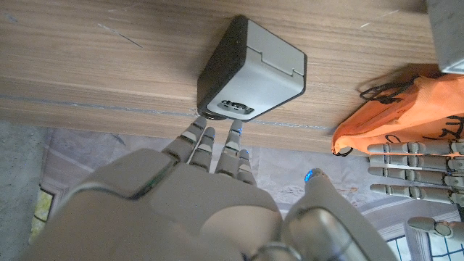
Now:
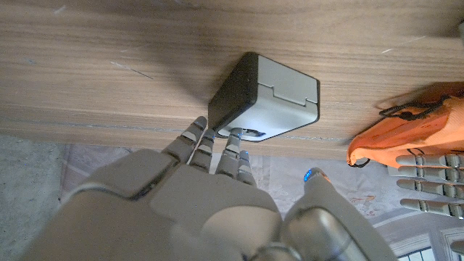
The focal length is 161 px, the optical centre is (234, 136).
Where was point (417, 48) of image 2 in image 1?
[391, 24]
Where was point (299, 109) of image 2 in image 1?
[287, 78]
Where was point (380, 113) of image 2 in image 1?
[360, 96]
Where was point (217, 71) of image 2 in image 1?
[206, 40]
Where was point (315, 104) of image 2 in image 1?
[301, 75]
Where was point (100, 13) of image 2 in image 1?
out of view
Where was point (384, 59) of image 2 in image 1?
[363, 35]
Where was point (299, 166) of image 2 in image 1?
[288, 157]
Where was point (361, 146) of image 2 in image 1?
[344, 134]
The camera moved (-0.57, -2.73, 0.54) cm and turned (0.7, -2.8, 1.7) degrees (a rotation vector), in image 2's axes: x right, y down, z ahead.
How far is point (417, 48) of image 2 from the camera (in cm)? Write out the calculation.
In image 1: (391, 24)
Lens distortion: small, but non-square pixels can throw off triangulation
Depth by eye ≈ 12.6 cm
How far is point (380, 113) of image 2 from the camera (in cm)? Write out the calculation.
In image 1: (360, 96)
Lens distortion: small
With the camera's turn undone = (360, 96) rotated by (-0.7, 2.8, -1.7) degrees = (371, 93)
Shift in y = 93 - 113 = -20 px
Pixels from centre = 93 - 136 = -43 px
Depth = (focal length · move down - pixels from centre · move ahead) / shift = (161 · (-2.73) - (-43) · 0.54) / (-20) = (-439.53 - (-23.22)) / (-20) = -416.31 / (-20) = 20.8 cm
